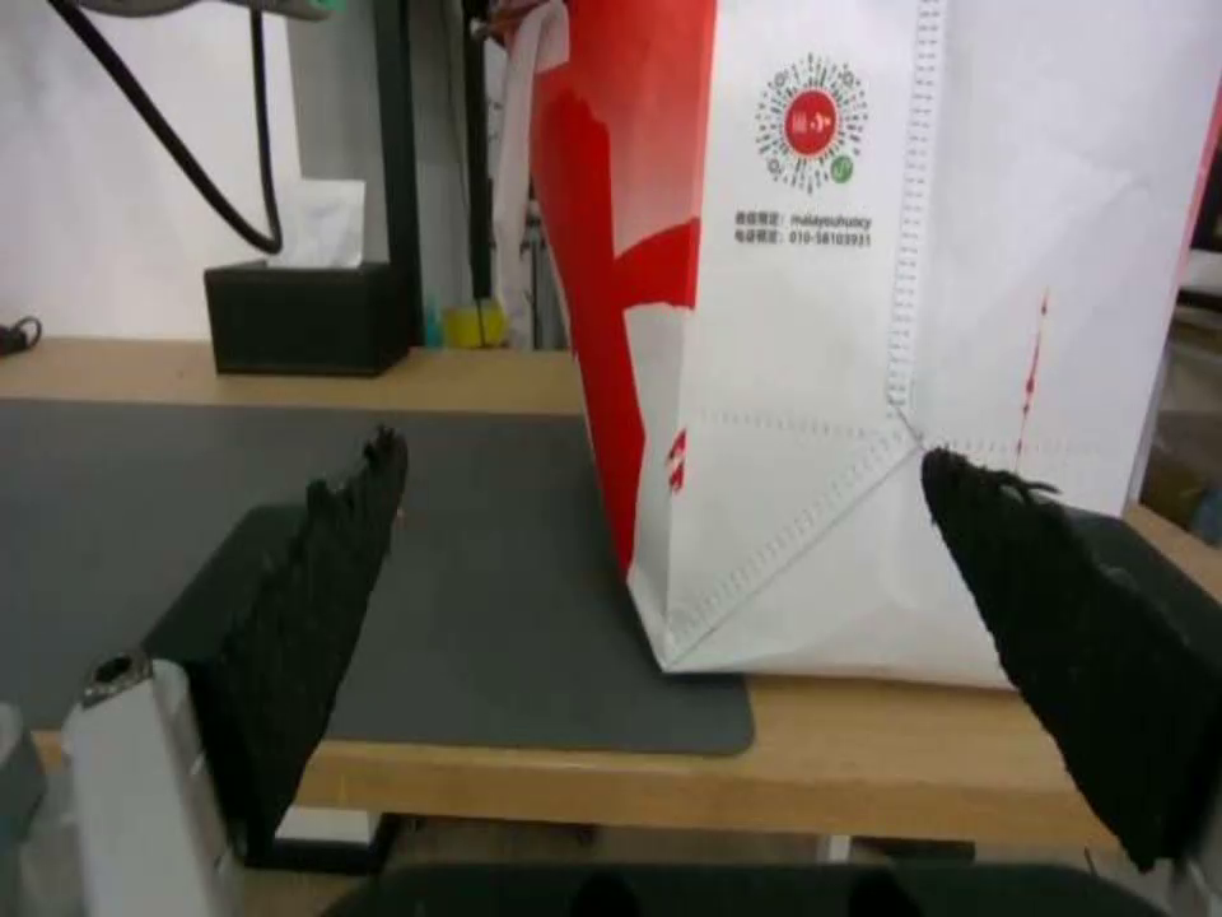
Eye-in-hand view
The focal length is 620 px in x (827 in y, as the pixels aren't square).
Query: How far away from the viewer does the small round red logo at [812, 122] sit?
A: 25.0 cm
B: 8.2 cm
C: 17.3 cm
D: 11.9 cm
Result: A
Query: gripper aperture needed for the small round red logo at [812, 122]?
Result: 2.2 cm.
